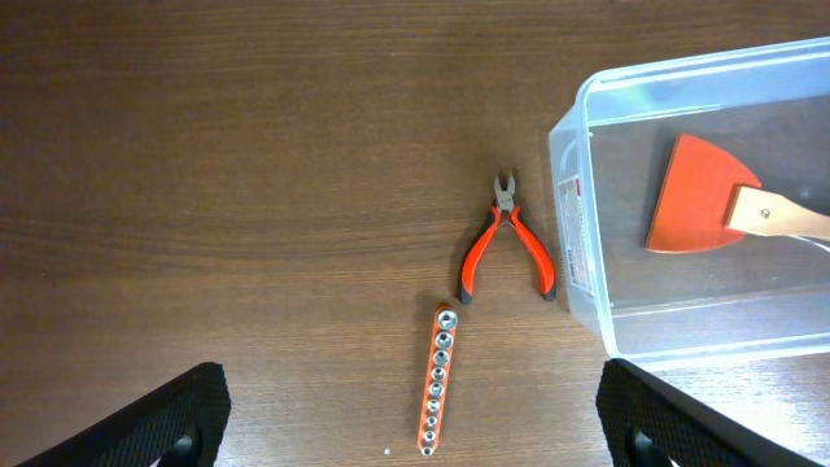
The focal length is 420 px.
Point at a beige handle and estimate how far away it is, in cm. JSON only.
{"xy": [768, 214], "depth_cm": 32.9}
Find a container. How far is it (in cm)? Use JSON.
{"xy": [728, 304], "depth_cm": 35.3}
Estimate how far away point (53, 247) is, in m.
0.361
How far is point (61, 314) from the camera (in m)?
0.361
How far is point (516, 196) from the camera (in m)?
0.356
